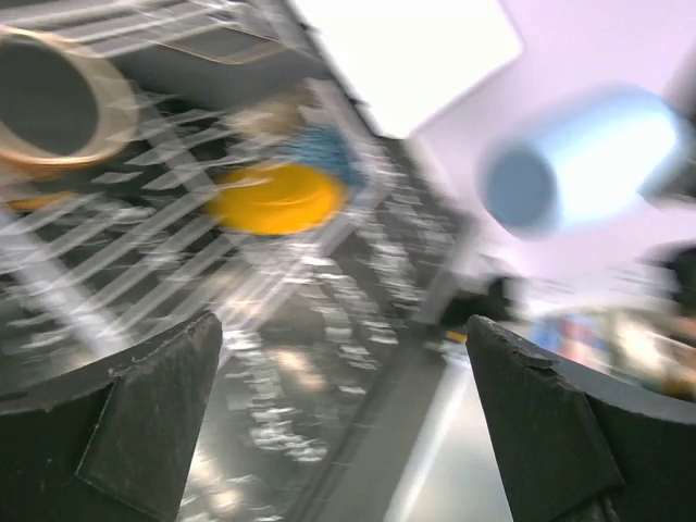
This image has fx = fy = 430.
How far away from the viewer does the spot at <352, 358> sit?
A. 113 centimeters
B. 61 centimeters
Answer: B. 61 centimeters
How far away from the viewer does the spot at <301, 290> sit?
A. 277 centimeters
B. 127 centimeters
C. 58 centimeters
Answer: C. 58 centimeters
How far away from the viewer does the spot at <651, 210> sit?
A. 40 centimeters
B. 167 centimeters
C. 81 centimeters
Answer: C. 81 centimeters
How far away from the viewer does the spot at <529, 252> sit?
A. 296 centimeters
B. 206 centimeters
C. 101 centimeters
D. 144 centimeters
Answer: C. 101 centimeters
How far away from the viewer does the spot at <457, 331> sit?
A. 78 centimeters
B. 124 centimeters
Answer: A. 78 centimeters
